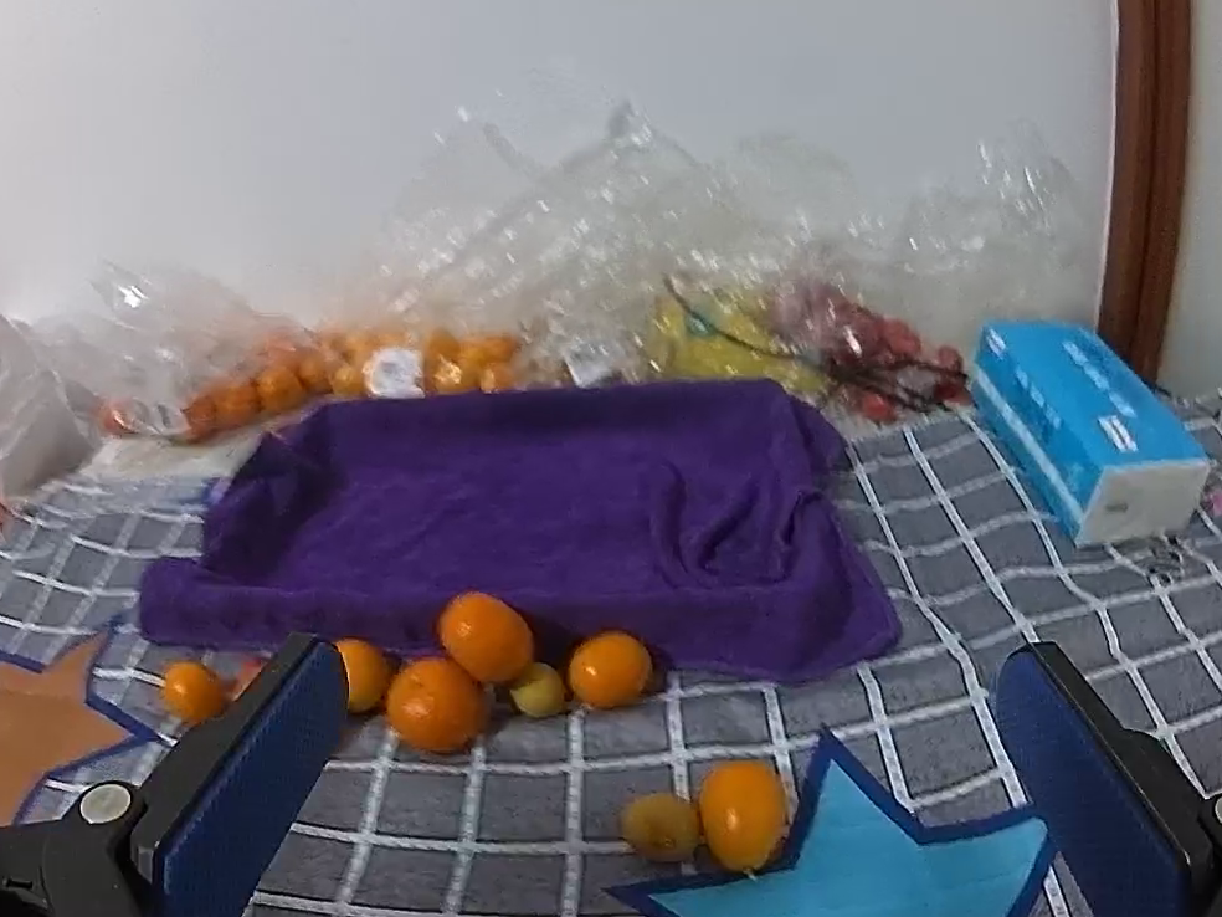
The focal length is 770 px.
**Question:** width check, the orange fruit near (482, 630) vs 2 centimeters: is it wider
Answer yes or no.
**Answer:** yes

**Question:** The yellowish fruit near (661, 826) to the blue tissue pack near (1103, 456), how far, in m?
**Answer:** 0.276 meters or so.

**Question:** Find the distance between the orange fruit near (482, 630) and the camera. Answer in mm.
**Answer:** Looks like 298 millimeters.

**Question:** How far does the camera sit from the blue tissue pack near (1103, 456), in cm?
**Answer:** 34.7 centimeters.

